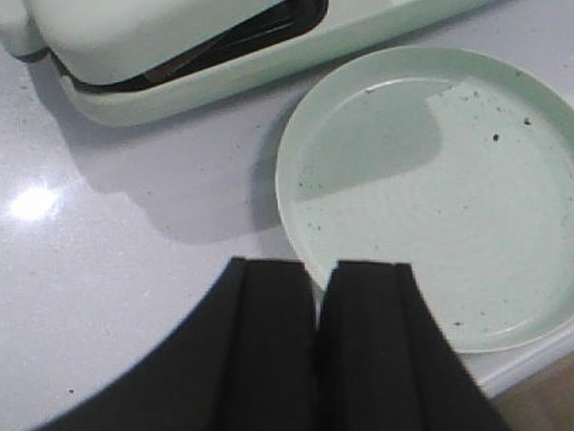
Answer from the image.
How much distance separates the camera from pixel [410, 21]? 0.393 m or so.
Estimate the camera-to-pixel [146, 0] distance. Approximately 0.306 m.
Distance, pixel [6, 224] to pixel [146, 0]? Straight line: 0.149 m.
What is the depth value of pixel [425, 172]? 0.388 m or so.
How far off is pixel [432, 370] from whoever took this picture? It's 0.087 m away.
